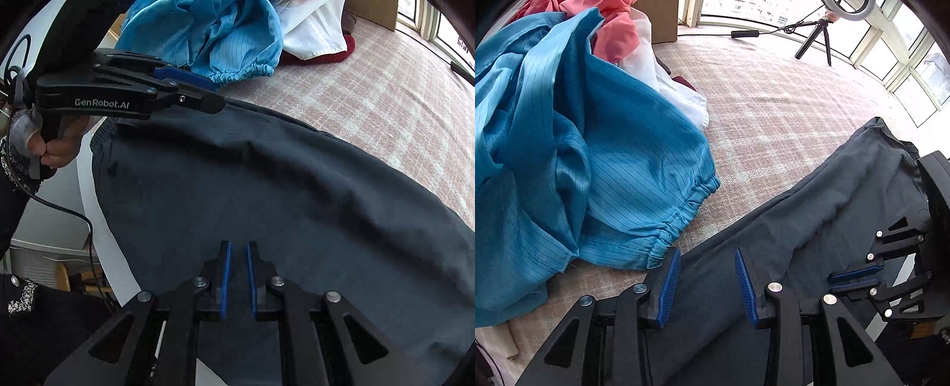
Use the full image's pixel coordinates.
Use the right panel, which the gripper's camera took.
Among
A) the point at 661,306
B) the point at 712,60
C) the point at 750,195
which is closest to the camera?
the point at 661,306

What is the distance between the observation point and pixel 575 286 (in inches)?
5.14

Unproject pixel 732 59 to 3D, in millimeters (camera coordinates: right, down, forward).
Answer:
(46, -309, 350)

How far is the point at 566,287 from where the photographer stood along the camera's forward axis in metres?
0.127

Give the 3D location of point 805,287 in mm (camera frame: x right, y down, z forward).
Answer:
(106, 106, 173)

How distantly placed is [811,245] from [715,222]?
0.121 metres

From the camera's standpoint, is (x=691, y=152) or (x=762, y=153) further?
(x=762, y=153)

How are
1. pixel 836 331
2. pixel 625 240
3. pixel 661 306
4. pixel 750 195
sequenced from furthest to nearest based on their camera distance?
pixel 750 195 → pixel 625 240 → pixel 661 306 → pixel 836 331

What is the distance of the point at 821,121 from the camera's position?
33.3cm

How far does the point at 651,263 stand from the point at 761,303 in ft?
0.359

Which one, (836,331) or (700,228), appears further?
(700,228)

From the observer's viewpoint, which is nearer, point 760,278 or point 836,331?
point 836,331

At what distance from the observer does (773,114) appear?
292mm

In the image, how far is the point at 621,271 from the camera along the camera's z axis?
0.150m

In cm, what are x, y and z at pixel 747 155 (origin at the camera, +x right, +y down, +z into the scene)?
(4.7, -5.0, 23.9)

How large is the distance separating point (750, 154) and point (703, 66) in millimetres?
223

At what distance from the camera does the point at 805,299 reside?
66mm

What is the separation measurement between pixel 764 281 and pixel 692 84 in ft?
0.999

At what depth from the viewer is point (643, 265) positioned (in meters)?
0.148

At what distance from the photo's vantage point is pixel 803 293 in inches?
6.66

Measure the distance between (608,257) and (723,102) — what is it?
0.857 ft

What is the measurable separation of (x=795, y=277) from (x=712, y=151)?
0.583 ft

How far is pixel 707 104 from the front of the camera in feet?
0.848
